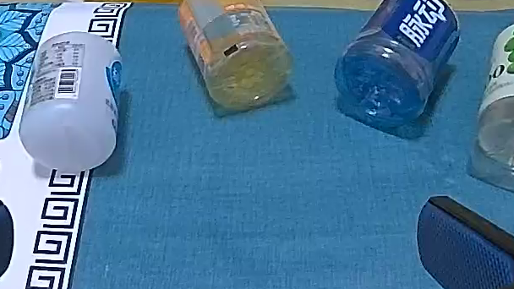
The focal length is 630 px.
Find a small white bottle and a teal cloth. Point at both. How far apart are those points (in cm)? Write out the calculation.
Small white bottle: at (69, 117), depth ~ 35.6 cm
Teal cloth: at (248, 243), depth ~ 34.9 cm
Offset in the image plane ~ 12.5 cm
Depth offset = 35.6 - 34.9 = 0.7 cm
Distance = sqrt(offset in the image plane**2 + depth offset**2) = sqrt(12.5**2 + 0.7**2) = 12.5 cm
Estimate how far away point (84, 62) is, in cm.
37.8
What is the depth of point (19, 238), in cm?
35.1
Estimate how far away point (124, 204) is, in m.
0.371
